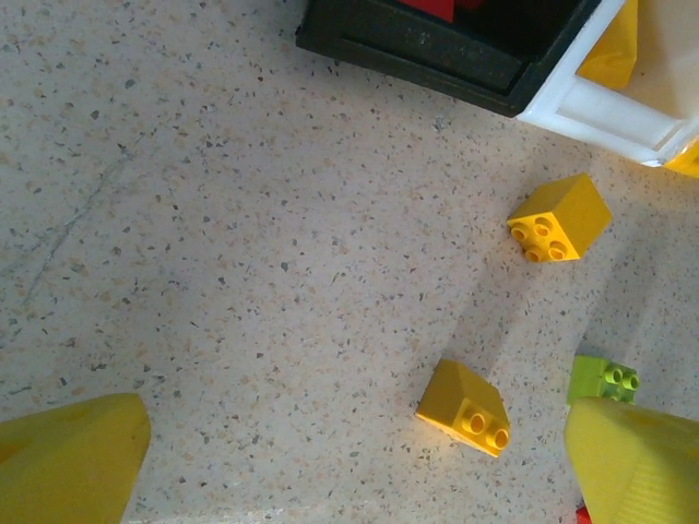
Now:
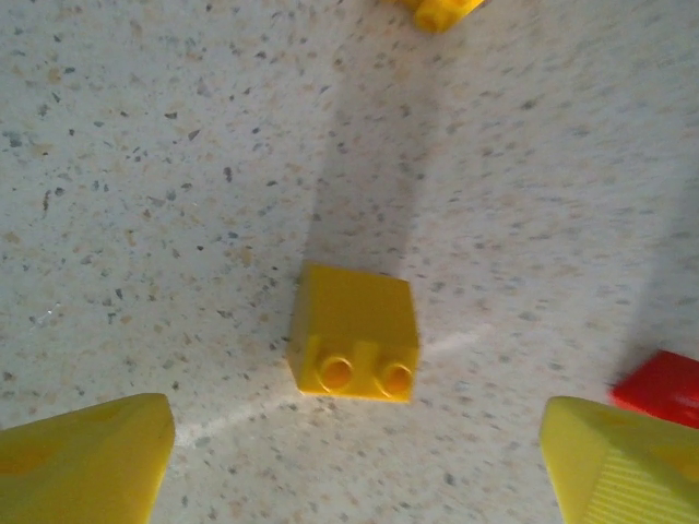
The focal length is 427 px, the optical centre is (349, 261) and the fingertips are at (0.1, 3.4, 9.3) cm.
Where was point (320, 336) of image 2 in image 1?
[469, 399]
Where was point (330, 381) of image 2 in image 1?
[474, 426]
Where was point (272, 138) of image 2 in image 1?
[446, 285]
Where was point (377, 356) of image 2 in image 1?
[492, 422]
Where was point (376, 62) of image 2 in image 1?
[501, 265]
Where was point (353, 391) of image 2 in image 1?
[476, 439]
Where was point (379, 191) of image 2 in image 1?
[486, 333]
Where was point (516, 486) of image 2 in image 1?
out of view
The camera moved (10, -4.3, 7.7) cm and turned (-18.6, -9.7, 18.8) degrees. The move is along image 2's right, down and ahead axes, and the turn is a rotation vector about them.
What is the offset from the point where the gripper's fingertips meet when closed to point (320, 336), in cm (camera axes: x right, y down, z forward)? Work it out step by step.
In image 1: (469, 399)
Lens distortion: small
Without the rotation = (469, 399) rotated by (18.6, 9.7, -18.8) degrees = (563, 203)
Shift in x = 563 − 320 = 243 px
Pixels from centre = 563 − 349 = 214 px
Depth = (focal length × move right − pixels from centre × move ahead) ÷ shift = (427 × 10 − 214 × 7.7) ÷ 243 = (4270 − 1647.8) ÷ 243 = 2622.2 ÷ 243 = 10.8 cm
Right of the camera = (x − centre x) × depth ÷ focal length = (320 − 349) × 10.8 ÷ 427 = -0.7 cm
Down from the camera = (y − centre y) × depth ÷ focal length = (336 − 261) × 10.8 ÷ 427 = 1.9 cm
From the fingertips = (right, down, depth) − fingertips = (-0.7, 1.9, 10.8) − (0.1, 3.4, 9.3) = (-0.8, -1.5, 1.5) cm
If I closed now, would that point be between the fingertips? no
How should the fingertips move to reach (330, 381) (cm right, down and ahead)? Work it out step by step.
In image 1: (474, 426)
Lens distortion: small
Without the rotation = (474, 426) rotated by (18.6, 9.7, -18.8) degrees = (573, 227)
Shift in x = 573 − 330 = 243 px
Pixels from centre = 573 − 349 = 224 px
Depth = (focal length × move right − pixels from centre × move ahead) ÷ shift = (427 × 10 − 224 × 7.7) ÷ 243 = (4270 − 1724.8) ÷ 243 = 2545.2 ÷ 243 = 10.5 cm
Right of the camera = (x − centre x) × depth ÷ focal length = (330 − 349) × 10.5 ÷ 427 = -0.5 cm
Down from the camera = (y − centre y) × depth ÷ focal length = (381 − 261) × 10.5 ÷ 427 = 3.0 cm
From the fingertips = (right, down, depth) − fingertips = (-0.5, 3.0, 10.5) − (0.1, 3.4, 9.3) = (-0.6, -0.4, 1.2) cm
If I closed now, would that point be between the fingertips? maybe
